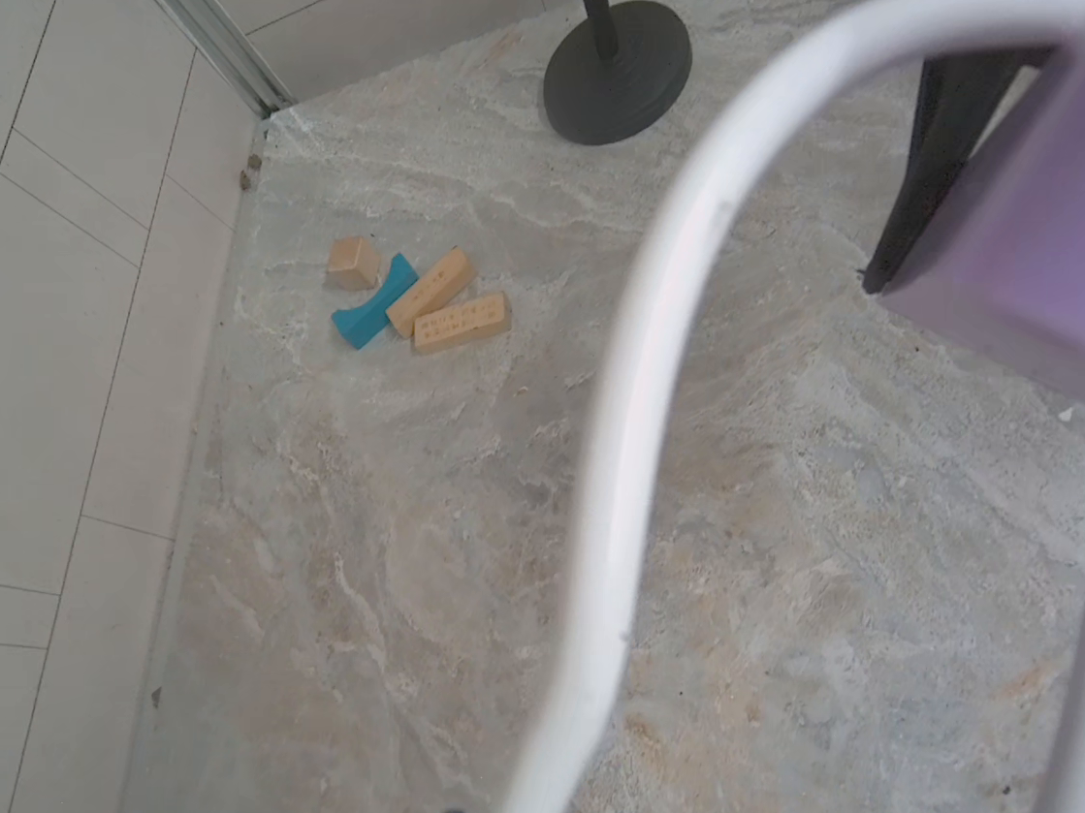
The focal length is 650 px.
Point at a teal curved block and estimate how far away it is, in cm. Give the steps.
Location: (360, 323)
Edge pixels: (343, 335), (413, 268)
Size in the image = √((413 - 343)² + (335 - 268)²) = 97 px
Physical size ≈ 7.5 cm
Distance = focal length × physical size / size in the image = 650 × 7.5 / 97 = 50.3 cm
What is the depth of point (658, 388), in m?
0.071
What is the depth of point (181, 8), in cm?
59.6
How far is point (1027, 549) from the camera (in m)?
0.323
